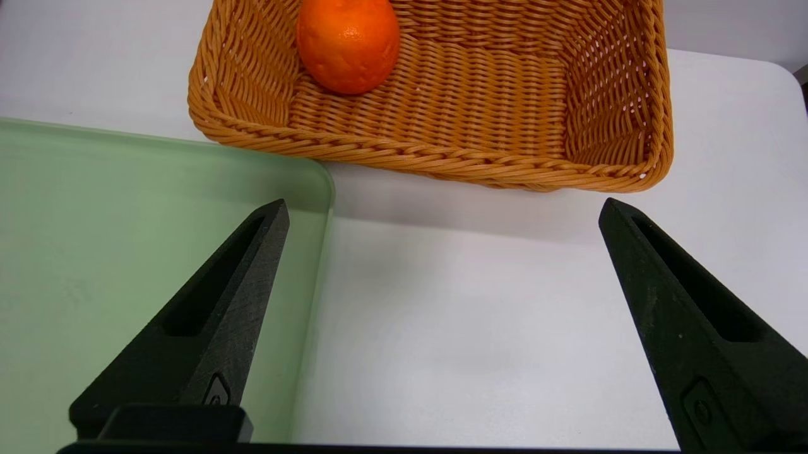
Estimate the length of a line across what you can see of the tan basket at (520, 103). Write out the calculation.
Actual size ≈ 29.5 cm
Opposite edges: (189, 96), (669, 96)
Apparent size = 669 − 189 = 480 px
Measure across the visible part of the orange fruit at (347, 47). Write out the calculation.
Actual size ≈ 7.1 cm
Opposite edges: (297, 47), (399, 47)
Apparent size = 399 − 297 = 102 px
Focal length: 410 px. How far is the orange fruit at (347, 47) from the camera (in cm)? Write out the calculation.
Depth = focal length × actual size / apparent size = 410 × 7.1 / 102 = 28.5 cm
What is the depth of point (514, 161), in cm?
23.8
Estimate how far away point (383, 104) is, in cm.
33.2
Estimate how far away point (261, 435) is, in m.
0.265
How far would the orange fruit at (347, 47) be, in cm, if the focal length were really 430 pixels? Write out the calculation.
Depth = focal length × actual size / apparent size = 430 × 7.1 / 102 = 29.9 cm
